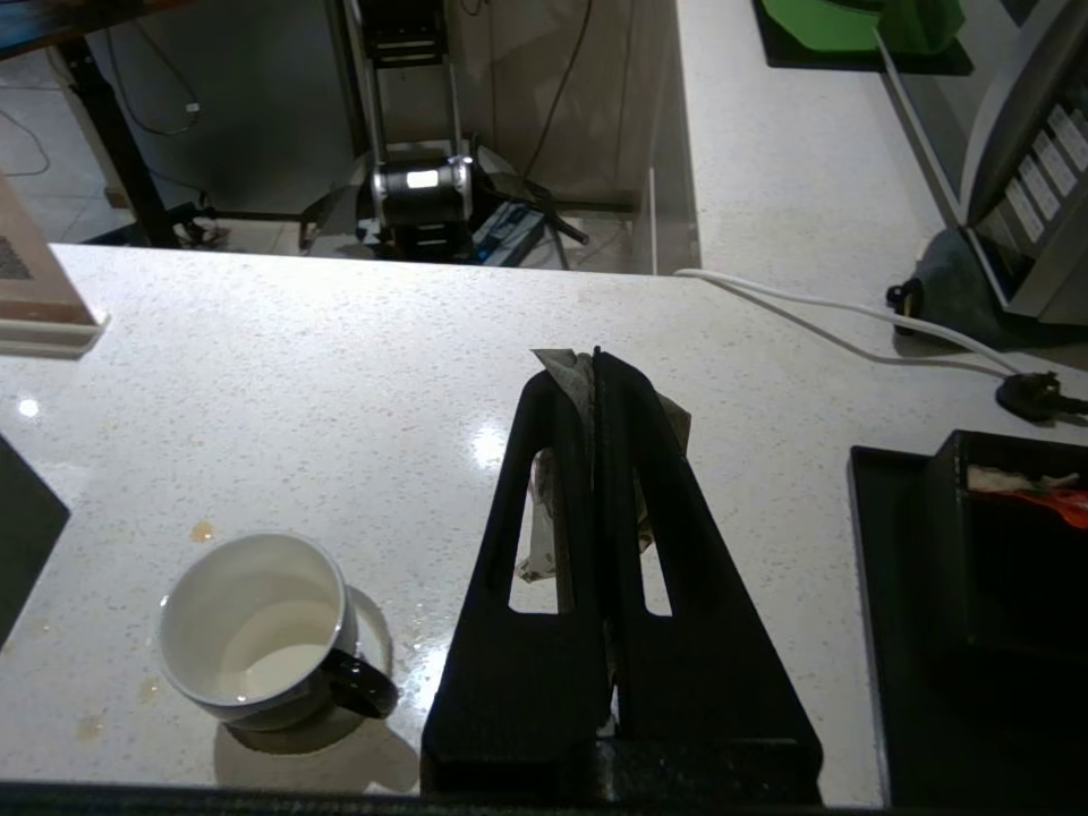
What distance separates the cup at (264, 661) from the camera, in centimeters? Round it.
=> Estimated at 42cm.
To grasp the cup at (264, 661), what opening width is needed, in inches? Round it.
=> 4in, roughly.
